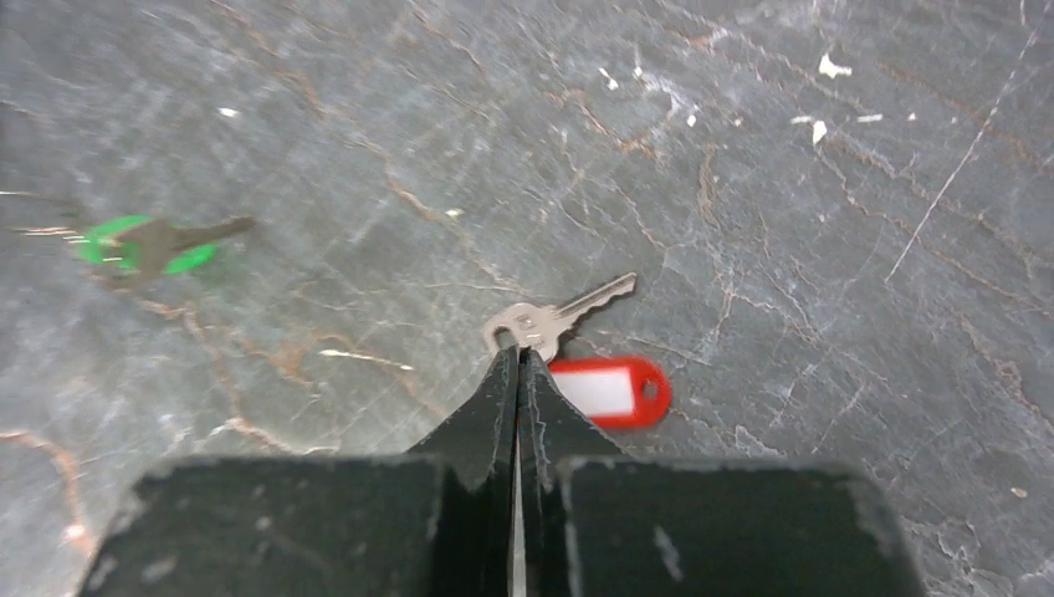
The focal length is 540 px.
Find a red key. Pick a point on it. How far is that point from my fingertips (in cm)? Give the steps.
Where the fingertips would meet: pixel (518, 361), depth: about 15.0 cm
Red key: pixel (617, 386), depth: about 16.4 cm
Forward = object depth - fingertip depth = 16.4 - 15.0 = 1.4 cm
Right of the fingertips: about 3.0 cm
Down from the fingertips: about 0.9 cm
Distance = sqrt(forward^2 + right^2 + down^2) = sqrt(1.4^2 + 3.0^2 + 0.9^2) = 3.4 cm
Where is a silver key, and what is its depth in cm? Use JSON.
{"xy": [536, 323], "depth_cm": 17.6}
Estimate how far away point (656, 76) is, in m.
0.193
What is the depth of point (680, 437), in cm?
16.5
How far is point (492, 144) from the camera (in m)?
0.195
